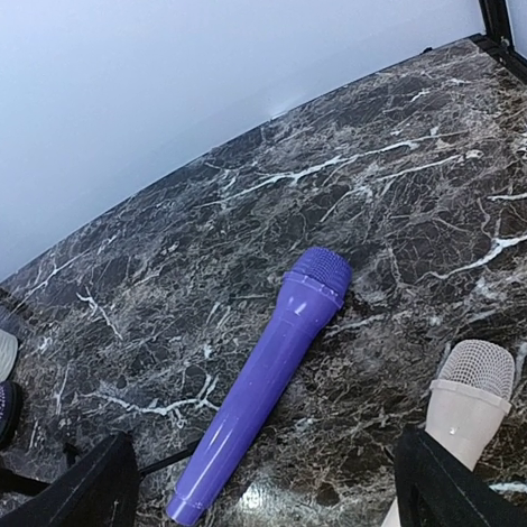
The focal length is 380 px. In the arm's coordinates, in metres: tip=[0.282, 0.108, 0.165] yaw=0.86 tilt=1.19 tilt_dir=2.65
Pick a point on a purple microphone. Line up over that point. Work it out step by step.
Purple microphone: pixel (265, 381)
Going straight down, the gripper lands at: (388, 485)
Error right in the picture ≈ -0.071 m
Error up in the picture ≈ 0.078 m
Picture right, in the arm's axes = (cos(yaw), sin(yaw)) = (cos(0.86), sin(0.86)) = (0.652, 0.758)
Picture up, in the arm's axes = (-sin(yaw), cos(yaw)) = (-0.758, 0.652)
Move = error right × picture right + error up × picture up = -0.071 × (0.652, 0.758) + 0.078 × (-0.758, 0.652) = (-0.105, -0.003) m
New position = tip + move = (0.282, 0.108) + (-0.105, -0.003) = (0.177, 0.105) m
Distance to move = √((-0.105)² + (-0.003)²) = 0.105 m
Lined up to begin with (within 0.02 m)? 0.105 ≥ 0.02, so no
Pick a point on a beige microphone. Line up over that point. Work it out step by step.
Beige microphone: pixel (467, 398)
Going straight down, the gripper lands at: (388, 485)
Error right in the picture ≈ 0.057 m
Error up in the picture ≈ 0.033 m
Picture right, in the arm's axes = (cos(yaw), sin(yaw)) = (cos(0.86), sin(0.86)) = (0.652, 0.758)
Picture up, in the arm's axes = (-sin(yaw), cos(yaw)) = (-0.758, 0.652)
Move = error right × picture right + error up × picture up = 0.057 × (0.652, 0.758) + 0.033 × (-0.758, 0.652) = (0.012, 0.065) m
New position = tip + move = (0.282, 0.108) + (0.012, 0.065) = (0.294, 0.173) m
Distance to move = √(0.012² + 0.065²) = 0.066 m
Lined up to begin with (within 0.02 m)? 0.066 ≥ 0.02, so no
